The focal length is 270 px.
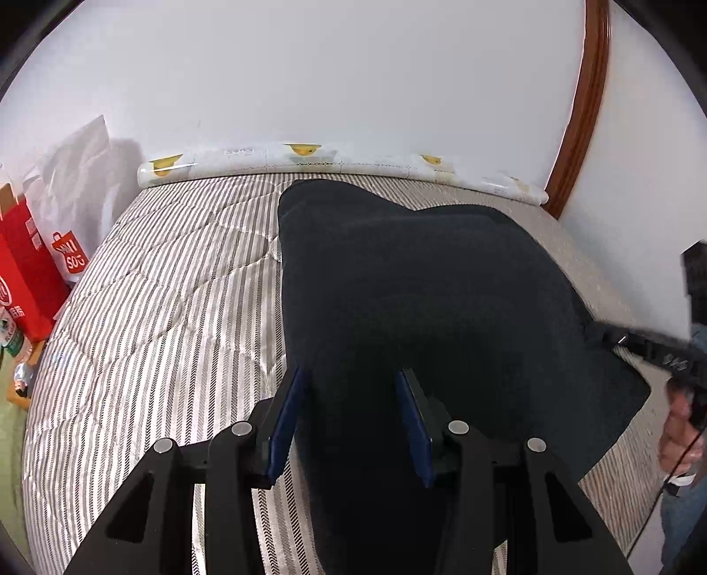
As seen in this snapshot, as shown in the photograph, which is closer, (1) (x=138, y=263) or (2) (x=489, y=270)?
(2) (x=489, y=270)

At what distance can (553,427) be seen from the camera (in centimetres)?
11.6

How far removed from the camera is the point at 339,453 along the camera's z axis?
103mm

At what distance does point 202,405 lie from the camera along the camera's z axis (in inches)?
5.42

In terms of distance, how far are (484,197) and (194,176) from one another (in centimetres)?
51.3

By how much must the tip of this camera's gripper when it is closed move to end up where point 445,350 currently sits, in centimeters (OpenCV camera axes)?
(5.2, -1.0, 0.9)

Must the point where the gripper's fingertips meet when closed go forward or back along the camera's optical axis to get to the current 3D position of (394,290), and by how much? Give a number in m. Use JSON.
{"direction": "forward", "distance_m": 0.026}

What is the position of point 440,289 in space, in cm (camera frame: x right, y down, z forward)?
(5.7, -1.0, 16.3)

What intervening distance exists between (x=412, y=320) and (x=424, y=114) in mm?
435

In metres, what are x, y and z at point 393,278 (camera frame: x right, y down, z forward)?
(0.027, -0.016, 0.163)

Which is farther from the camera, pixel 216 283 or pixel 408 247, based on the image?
pixel 216 283

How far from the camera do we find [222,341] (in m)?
0.172

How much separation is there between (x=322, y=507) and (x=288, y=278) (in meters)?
0.131

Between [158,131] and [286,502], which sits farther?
[158,131]

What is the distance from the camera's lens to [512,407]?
0.124 m

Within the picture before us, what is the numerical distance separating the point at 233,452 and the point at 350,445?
5.6 centimetres

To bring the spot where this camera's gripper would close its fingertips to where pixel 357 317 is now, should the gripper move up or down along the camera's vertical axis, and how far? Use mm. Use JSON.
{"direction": "up", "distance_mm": 28}

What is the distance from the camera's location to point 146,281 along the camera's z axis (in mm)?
199

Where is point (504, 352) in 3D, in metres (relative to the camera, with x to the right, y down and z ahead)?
(0.094, 0.029, 0.143)

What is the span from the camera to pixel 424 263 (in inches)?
6.91

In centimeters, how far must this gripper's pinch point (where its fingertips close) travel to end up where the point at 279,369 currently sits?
5.5

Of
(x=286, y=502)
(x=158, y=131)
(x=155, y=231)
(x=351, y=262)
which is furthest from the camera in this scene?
(x=158, y=131)

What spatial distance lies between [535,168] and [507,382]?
635 mm

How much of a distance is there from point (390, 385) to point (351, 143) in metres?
0.428

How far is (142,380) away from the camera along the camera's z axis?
0.455 ft

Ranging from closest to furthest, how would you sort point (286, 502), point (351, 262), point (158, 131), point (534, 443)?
point (534, 443) → point (286, 502) → point (351, 262) → point (158, 131)

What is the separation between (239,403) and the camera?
14.4 cm
